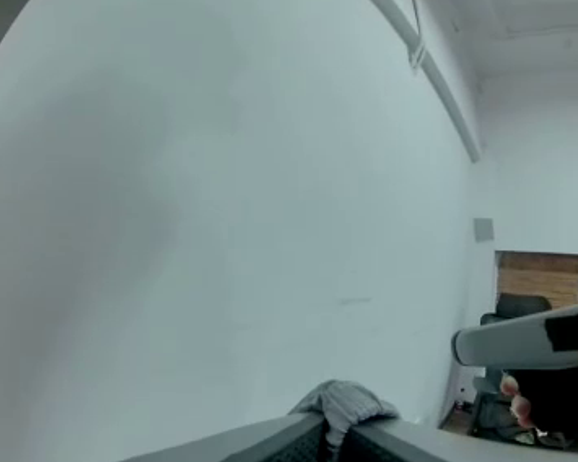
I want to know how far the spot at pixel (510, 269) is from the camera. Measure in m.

1.55

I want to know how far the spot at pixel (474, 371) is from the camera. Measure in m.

1.38

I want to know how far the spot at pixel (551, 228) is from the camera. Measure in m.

1.28

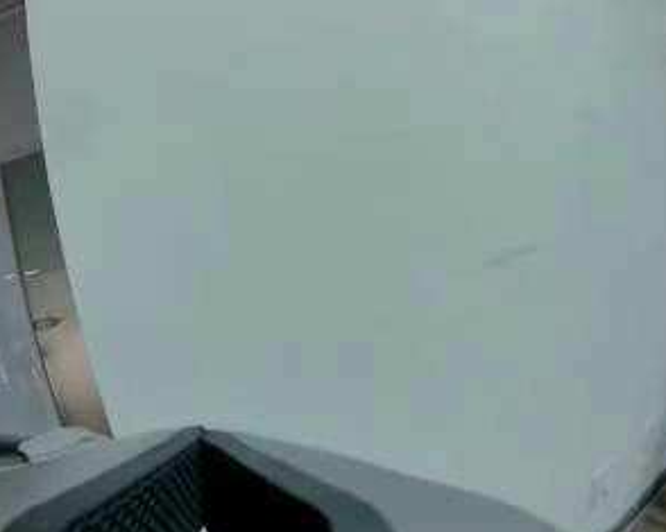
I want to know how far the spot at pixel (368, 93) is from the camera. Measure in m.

0.52

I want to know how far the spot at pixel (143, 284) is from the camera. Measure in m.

0.39

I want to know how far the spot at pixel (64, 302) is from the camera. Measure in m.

1.87

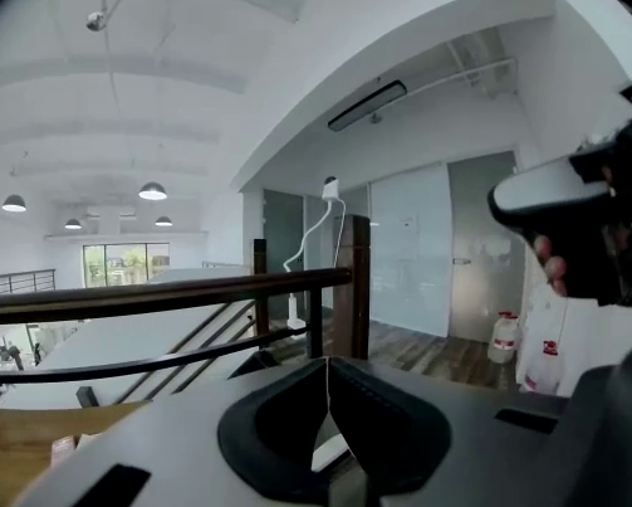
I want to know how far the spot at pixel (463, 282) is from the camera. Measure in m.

1.93

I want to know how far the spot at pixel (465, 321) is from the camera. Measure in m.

1.87

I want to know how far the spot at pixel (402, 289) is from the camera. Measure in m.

2.58

